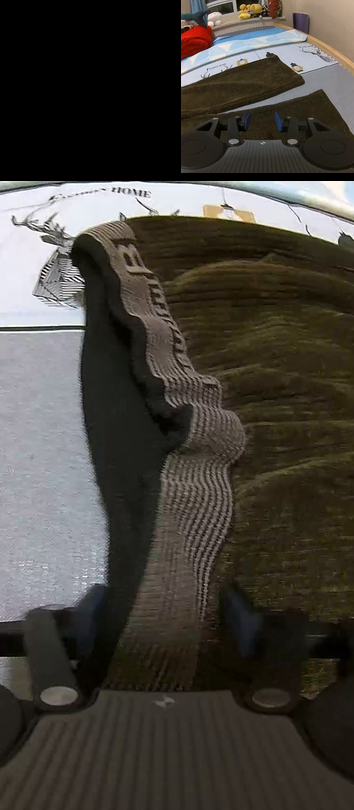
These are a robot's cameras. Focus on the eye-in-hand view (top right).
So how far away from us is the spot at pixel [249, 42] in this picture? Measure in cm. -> Close to 73.0 cm.
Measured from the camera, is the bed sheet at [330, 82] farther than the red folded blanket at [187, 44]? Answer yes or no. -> no
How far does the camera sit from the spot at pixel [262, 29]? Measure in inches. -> It's about 41.1 in away.
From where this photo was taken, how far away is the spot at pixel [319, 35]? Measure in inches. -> I'd say 37.8 in.
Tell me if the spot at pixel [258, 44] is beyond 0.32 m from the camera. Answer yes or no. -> yes
